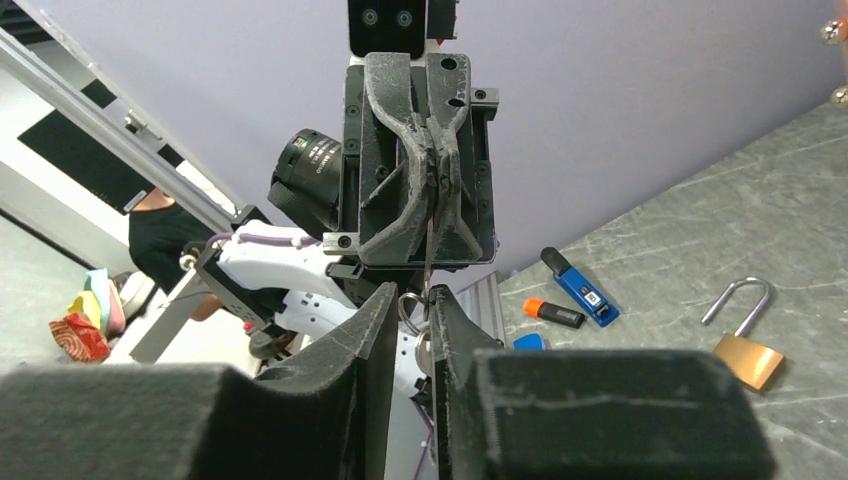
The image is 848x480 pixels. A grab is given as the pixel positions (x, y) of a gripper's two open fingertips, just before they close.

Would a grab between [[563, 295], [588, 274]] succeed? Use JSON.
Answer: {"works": true}

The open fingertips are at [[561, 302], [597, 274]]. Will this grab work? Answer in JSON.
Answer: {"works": true}

